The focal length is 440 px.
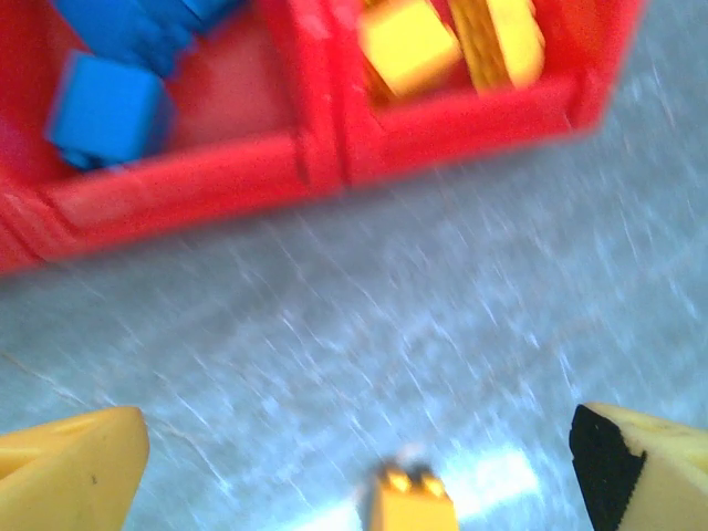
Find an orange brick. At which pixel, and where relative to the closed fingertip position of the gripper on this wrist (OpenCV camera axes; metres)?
(412, 503), offset (0.025, 0.065, 0.087)

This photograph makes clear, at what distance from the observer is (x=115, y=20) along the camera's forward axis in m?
0.170

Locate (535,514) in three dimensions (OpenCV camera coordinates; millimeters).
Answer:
(89, 117, 204)

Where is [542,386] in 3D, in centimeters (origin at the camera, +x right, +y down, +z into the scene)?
(9.5, 5.9, 21.1)

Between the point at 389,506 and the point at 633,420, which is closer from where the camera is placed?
the point at 633,420

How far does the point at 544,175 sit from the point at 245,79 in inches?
6.22

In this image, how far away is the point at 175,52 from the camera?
19.2 cm

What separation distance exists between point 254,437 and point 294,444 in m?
0.018

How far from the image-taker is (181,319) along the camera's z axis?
0.196 meters

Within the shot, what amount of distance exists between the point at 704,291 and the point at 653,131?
0.090m

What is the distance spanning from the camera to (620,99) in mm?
234

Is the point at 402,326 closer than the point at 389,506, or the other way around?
the point at 389,506

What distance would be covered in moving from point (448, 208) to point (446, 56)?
69mm

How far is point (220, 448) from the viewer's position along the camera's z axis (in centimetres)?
19.2

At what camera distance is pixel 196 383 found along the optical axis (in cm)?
19.4

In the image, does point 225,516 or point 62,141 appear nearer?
point 62,141

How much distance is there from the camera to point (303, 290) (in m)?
0.203

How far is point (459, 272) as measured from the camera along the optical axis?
0.699 ft
